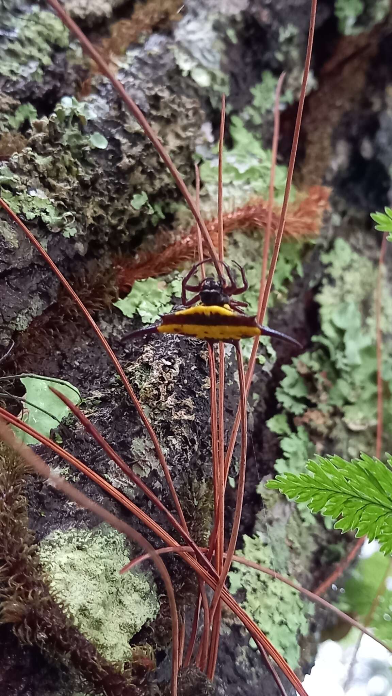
Query: The reddish-brown pine needle at column 221, row 436 from the spider at column 212, row 312, distance? (in centimeters)
Result: The reddish-brown pine needle at column 221, row 436 and the spider at column 212, row 312 sit about 3.1 cm from each other.
Query: The length of the reddish-brown pine needle at column 221, row 436 is what? (in centimeters)
Result: Measured end to end, the reddish-brown pine needle at column 221, row 436 is approximately 9.1 cm.
Query: Measure longest side of the spider at column 212, row 312. (in centimeters)
Result: End to end, the spider at column 212, row 312 spans about 2.2 cm.
Query: Hey, which is nearer the camera, the spider at column 212, row 312 or the reddish-brown pine needle at column 221, row 436?
Result: In the depth comparison of the spider at column 212, row 312 and the reddish-brown pine needle at column 221, row 436, the closer one is the spider.
